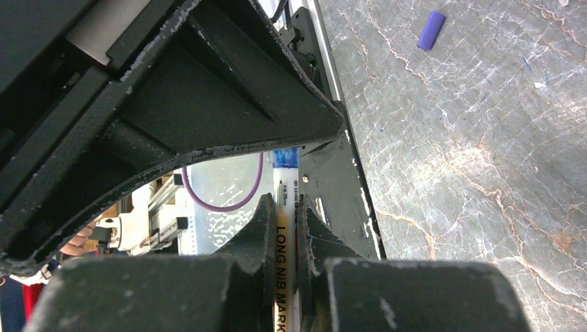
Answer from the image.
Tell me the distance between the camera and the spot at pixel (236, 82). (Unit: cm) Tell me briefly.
Approximately 10.2 centimetres.
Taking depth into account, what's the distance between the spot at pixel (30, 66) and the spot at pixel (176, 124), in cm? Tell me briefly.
Estimated: 3.6 centimetres.
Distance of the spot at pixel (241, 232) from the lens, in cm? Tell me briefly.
Maybe 9.7 centimetres.
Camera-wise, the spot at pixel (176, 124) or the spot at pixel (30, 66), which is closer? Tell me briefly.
Should be the spot at pixel (30, 66).
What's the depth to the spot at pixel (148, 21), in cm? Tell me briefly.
Depth: 7.9 centimetres.
